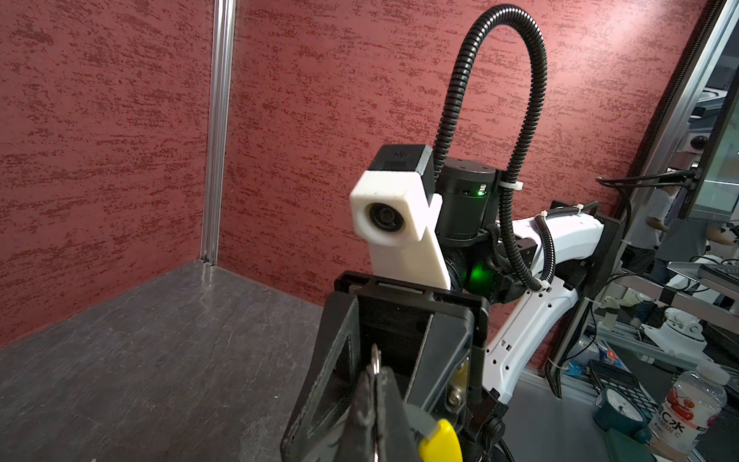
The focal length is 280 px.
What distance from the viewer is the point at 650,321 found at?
1111mm

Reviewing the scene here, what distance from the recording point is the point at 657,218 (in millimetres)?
573

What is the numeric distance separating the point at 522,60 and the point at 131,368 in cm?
93.1

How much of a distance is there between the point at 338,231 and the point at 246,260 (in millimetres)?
327

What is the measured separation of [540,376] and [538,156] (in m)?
0.516

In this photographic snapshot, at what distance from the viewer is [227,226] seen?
88.6 centimetres

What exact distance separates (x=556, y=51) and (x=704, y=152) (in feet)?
1.017

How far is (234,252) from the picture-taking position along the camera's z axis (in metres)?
0.904

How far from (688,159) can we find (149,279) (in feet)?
4.021

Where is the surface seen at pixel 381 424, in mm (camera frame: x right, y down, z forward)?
(3, 45, 72)

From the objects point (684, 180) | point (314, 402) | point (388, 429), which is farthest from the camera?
point (684, 180)

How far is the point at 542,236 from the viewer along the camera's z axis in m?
0.334

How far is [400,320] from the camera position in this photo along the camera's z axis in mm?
170

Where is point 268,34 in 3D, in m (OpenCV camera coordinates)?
(-0.255, -0.464, 0.711)

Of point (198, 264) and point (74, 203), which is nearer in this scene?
point (74, 203)

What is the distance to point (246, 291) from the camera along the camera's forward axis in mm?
771

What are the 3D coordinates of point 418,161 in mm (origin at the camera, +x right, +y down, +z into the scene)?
(23, -31, 136)

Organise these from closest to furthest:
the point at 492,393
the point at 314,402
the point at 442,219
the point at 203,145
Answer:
the point at 314,402 → the point at 442,219 → the point at 492,393 → the point at 203,145

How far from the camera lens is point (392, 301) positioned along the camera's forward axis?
0.556 feet

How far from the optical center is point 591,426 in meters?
0.617

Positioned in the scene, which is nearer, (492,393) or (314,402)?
(314,402)

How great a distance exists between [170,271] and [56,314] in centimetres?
22.2

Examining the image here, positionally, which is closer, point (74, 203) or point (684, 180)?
point (684, 180)
